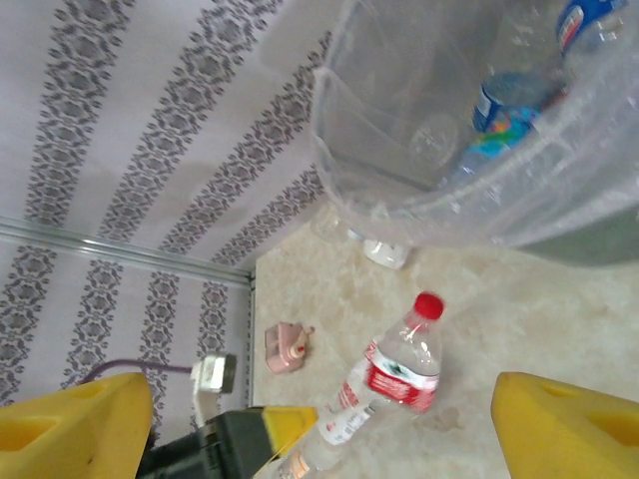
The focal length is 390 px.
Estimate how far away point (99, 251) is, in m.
0.889
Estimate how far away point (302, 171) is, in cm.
72.0
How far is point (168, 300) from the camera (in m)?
0.957
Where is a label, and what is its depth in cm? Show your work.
Location: (389, 378)
Endpoints: (369, 368), (433, 396)
Span in pixels = sqrt((433 - 369)^2 + (396 - 368)^2) = 70 px
True span ≈ 8.1 cm
Depth = focal length * true span / span in pixels = 390 * 8.1 / 70 = 45.1 cm
